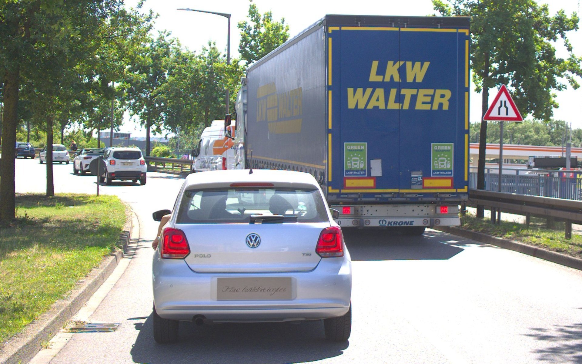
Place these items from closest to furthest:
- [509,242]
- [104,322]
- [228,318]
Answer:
1. [228,318]
2. [104,322]
3. [509,242]

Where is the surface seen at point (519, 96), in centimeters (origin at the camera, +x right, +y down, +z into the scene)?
(528, -185, 2382)

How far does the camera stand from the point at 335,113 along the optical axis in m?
17.4

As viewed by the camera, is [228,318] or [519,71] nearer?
[228,318]

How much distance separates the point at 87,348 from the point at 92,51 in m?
13.5

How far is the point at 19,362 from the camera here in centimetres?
748

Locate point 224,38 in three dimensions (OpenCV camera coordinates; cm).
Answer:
(-373, -798, 6000)

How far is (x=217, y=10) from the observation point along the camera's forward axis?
53441 millimetres

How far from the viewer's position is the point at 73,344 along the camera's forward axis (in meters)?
8.79

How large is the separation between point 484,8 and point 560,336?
592 inches

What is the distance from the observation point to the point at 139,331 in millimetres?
9444

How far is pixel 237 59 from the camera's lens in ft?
176

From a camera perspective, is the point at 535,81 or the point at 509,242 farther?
the point at 535,81

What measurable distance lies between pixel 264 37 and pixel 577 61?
25025 millimetres

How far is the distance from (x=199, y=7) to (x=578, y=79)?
3227cm

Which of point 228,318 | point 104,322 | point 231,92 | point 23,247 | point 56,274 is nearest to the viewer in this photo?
point 228,318

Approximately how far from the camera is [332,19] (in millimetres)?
18036

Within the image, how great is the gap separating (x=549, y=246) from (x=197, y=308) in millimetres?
9924

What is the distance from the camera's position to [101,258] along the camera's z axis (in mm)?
14140

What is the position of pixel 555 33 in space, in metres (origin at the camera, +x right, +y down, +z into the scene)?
(5.79, -3.13, 22.62)

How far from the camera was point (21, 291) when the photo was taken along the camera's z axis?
10.9m

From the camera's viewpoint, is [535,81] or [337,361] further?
[535,81]

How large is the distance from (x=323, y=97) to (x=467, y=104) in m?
2.67
